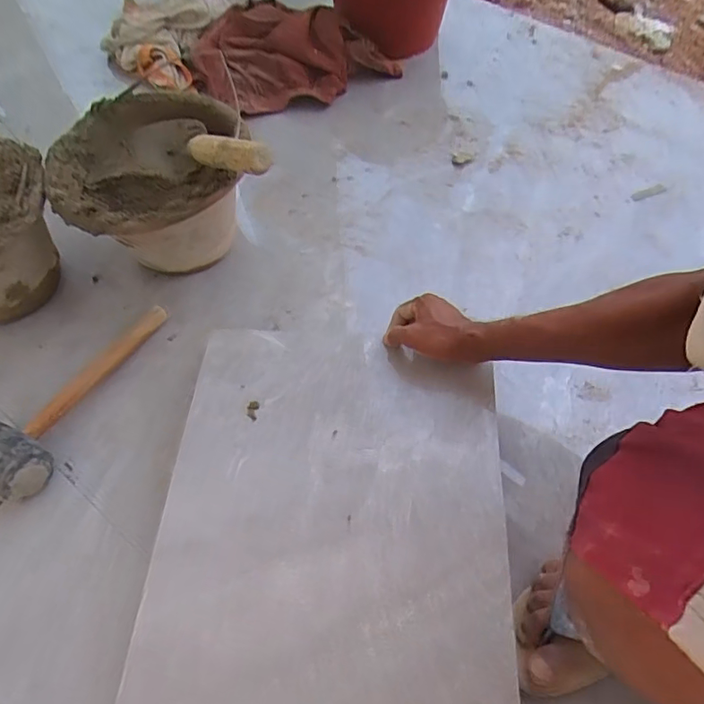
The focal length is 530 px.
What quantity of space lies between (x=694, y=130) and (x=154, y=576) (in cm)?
104.6

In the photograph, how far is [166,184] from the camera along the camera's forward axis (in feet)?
2.285

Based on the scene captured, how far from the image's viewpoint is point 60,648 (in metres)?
0.556

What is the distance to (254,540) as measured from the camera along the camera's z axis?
537mm

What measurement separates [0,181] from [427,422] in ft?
1.987

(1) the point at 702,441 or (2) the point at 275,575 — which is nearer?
(1) the point at 702,441

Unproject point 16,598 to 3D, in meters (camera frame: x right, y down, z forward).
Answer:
(-0.370, 0.272, 0.581)

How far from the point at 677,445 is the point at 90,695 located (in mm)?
594

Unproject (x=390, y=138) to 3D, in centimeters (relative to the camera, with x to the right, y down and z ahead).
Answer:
(6.7, -37.7, 94.9)

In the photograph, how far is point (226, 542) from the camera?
537 millimetres

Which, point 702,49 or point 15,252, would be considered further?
point 702,49

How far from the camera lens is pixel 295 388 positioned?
0.635 metres

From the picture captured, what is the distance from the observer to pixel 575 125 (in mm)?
942

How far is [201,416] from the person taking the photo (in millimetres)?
620

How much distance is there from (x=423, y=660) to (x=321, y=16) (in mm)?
982

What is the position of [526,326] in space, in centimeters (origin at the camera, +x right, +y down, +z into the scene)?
(18.0, -2.6, 55.0)

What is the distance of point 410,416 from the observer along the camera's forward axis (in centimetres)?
60.7

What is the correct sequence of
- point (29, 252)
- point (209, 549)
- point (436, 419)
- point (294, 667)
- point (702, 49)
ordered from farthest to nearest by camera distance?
point (702, 49), point (29, 252), point (436, 419), point (209, 549), point (294, 667)

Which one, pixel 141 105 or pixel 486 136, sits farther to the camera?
pixel 486 136

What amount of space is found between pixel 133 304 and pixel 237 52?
562mm

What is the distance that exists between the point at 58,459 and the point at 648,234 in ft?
2.872

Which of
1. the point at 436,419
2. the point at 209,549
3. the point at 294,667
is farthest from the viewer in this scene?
the point at 436,419

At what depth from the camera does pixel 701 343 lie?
36.0 centimetres
